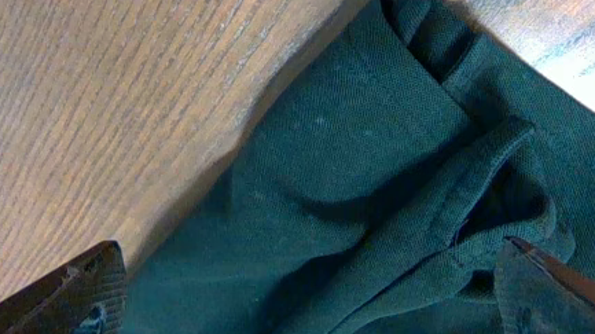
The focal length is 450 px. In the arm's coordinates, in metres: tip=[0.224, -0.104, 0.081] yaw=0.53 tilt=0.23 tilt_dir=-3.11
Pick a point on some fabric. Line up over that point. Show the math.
Fabric: at (422, 154)
Spot straight below the gripper: (347, 149)
Error right in the image ≈ 0.026 m
Error up in the image ≈ 0.000 m
Image right, in the arm's axes = (cos(yaw), sin(yaw)) = (cos(0.53), sin(0.53)) = (0.863, 0.506)
Image up, in the arm's axes = (-sin(yaw), cos(yaw)) = (-0.506, 0.863)
Move = error right · image right + error up · image up = 0.026 · (0.863, 0.506) + 0.000 · (-0.506, 0.863) = (0.022, 0.013) m
New position = tip + move = (0.224, -0.104) + (0.022, 0.013) = (0.246, -0.091) m
Distance to move = √(0.022² + 0.013²) = 0.026 m
Lined up before moving (within 0.02 m)? 0.026 ≥ 0.02, so no
